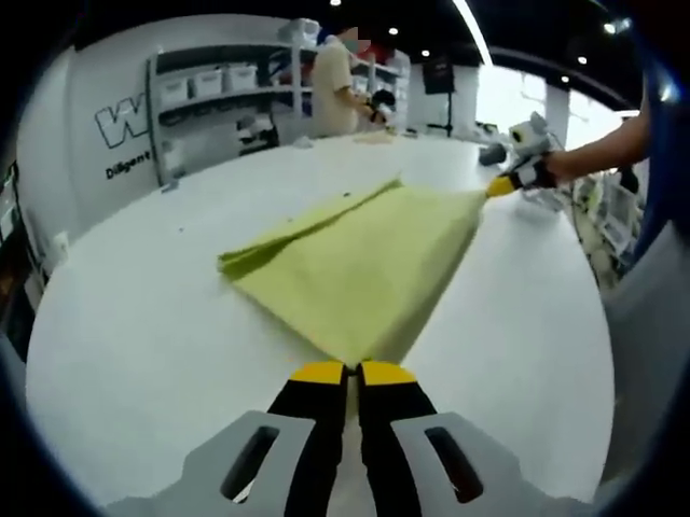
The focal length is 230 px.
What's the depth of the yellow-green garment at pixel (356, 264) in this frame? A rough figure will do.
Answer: 8 inches.
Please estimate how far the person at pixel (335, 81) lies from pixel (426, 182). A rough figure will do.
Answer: 47 inches.
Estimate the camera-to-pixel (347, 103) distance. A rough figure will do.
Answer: 50 inches.
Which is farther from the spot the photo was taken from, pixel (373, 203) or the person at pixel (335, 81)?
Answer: The person at pixel (335, 81).
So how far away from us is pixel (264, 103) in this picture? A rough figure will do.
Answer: 90 inches.
